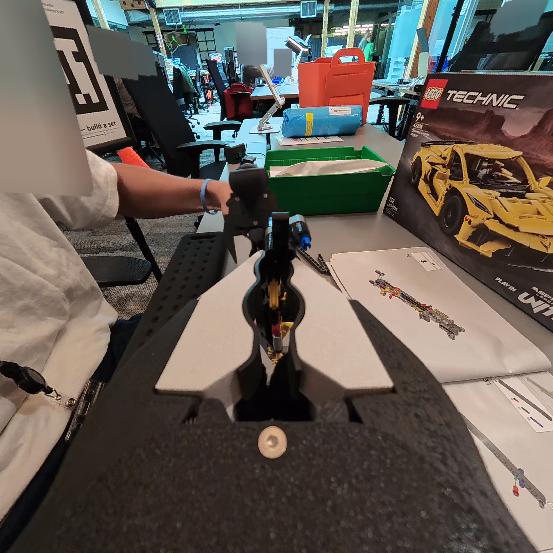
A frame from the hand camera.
Between the open instruction booklet at column 422, row 302 and the green bin at column 324, row 192, the more distant from the lens is the green bin.
The 3D distance between the Lego box at column 483, row 179 and the green bin at column 324, row 192 comes to 27.9 cm.
From where the picture was taken, the black perforated tray at column 190, row 271 is about 42.1 cm away.
Point column 380, row 243 is at a depth of 49.4 cm.
The blue pin at column 305, row 240 appears at a camera distance of 12.4 cm.
